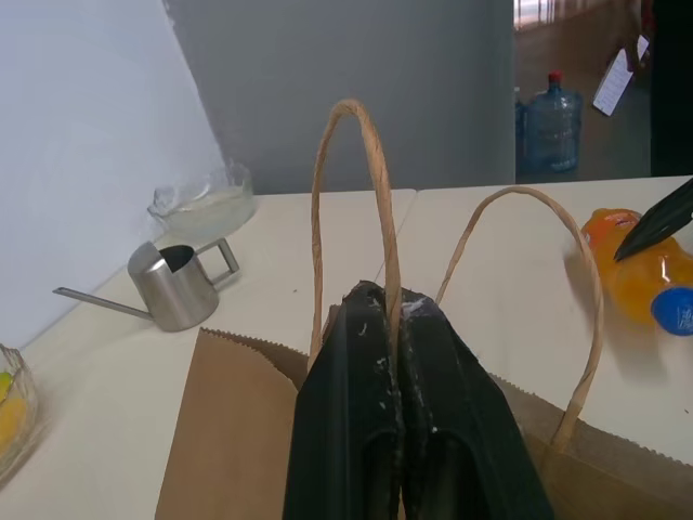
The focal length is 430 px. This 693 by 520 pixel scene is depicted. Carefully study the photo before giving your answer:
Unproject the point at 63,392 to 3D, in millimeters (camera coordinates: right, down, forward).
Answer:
(-282, 129, 421)

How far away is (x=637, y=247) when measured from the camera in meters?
0.286

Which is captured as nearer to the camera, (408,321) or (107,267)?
(408,321)

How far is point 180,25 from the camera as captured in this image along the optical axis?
717mm

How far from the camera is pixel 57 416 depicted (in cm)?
39.3

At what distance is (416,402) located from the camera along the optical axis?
2.42 inches

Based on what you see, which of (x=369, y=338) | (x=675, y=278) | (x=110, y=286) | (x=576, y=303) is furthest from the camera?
(x=110, y=286)

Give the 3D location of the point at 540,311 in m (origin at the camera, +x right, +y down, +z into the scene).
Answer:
(0.169, 0.041, 0.366)

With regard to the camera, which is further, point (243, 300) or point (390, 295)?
point (243, 300)

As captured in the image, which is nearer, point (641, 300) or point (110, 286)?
point (641, 300)

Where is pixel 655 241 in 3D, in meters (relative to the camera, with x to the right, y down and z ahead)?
(0.206, -0.015, 0.279)

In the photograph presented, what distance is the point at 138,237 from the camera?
2.183 ft

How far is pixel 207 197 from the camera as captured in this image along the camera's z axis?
2.337 ft

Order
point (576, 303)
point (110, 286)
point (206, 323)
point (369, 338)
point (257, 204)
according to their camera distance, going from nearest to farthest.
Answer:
point (369, 338) → point (576, 303) → point (206, 323) → point (110, 286) → point (257, 204)

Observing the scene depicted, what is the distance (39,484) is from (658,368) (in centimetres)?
47.6

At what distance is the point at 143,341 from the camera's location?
467 millimetres

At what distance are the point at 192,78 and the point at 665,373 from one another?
2.610 feet

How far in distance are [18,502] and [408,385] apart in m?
0.406

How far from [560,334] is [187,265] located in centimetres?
36.3

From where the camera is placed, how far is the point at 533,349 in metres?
0.334

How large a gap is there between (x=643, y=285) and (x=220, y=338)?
282 mm

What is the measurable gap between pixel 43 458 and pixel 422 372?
421 millimetres

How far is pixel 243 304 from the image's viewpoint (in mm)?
481
